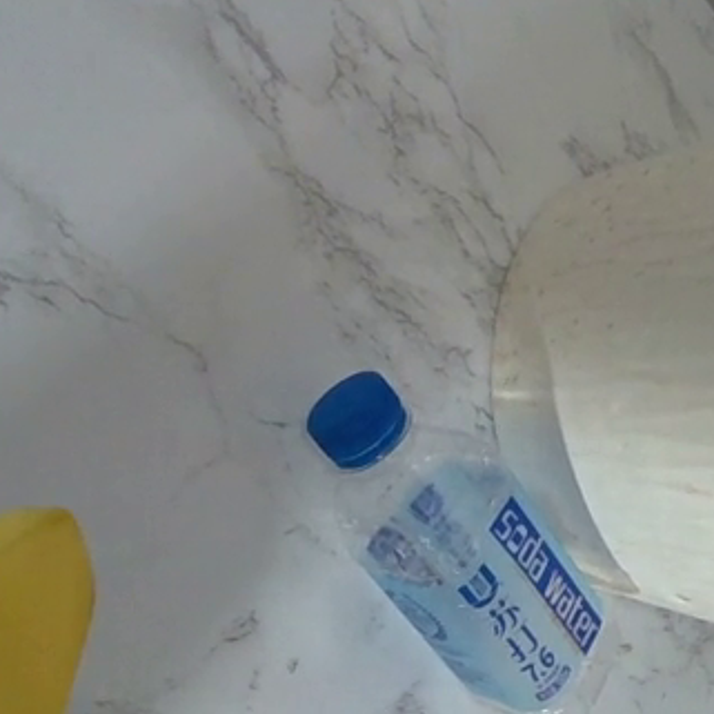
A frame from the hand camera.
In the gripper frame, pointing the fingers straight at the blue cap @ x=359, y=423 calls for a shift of 4cm left and 11cm down.
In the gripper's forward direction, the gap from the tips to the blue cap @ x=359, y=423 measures 17cm.
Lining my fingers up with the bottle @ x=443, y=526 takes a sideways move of 1cm left.
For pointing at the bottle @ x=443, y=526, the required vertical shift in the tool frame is down.
